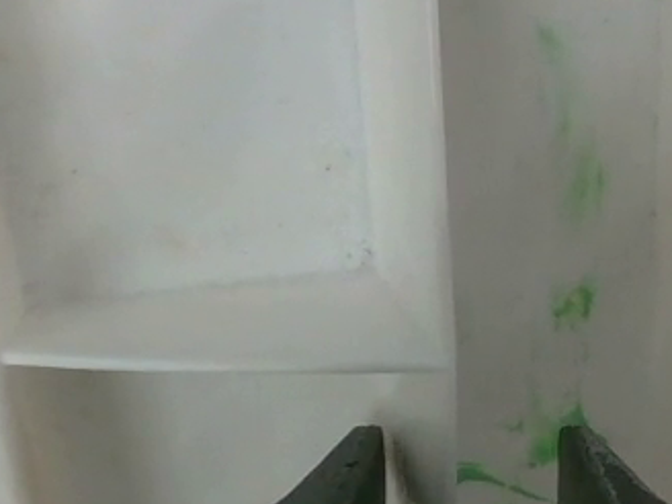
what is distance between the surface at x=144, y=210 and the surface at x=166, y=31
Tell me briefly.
About 3.0cm apart.
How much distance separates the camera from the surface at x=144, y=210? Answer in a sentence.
I'd say 16.3cm.
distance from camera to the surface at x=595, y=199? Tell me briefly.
About 15.9cm from the camera.
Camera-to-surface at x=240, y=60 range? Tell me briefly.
16.0cm from the camera.
